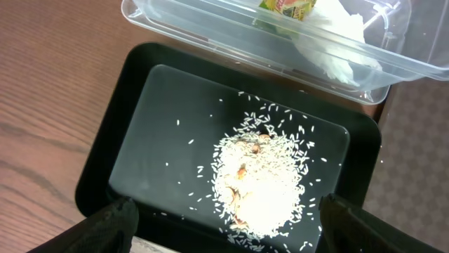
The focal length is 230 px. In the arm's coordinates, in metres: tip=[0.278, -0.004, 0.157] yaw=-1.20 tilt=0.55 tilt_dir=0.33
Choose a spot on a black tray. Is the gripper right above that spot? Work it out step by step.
Black tray: pixel (187, 83)
Where the gripper would land: (221, 171)
Error right in the image ≈ -0.040 m
Error up in the image ≈ 0.100 m
Image right, in the arm's axes = (cos(yaw), sin(yaw)) = (cos(-1.20), sin(-1.20)) = (0.362, -0.932)
Image up, in the arm's axes = (-sin(yaw), cos(yaw)) = (0.932, 0.362)
Move = error right × image right + error up × image up = -0.040 × (0.362, -0.932) + 0.100 × (0.932, 0.362) = (0.079, 0.073) m
Goal = tip + move = (0.278, -0.004) + (0.079, 0.073) = (0.357, 0.069) m
Length of the move = √(0.079² + 0.073²) = 0.108 m
Lined up (within 0.02 m)? 0.108 ≥ 0.02, so no
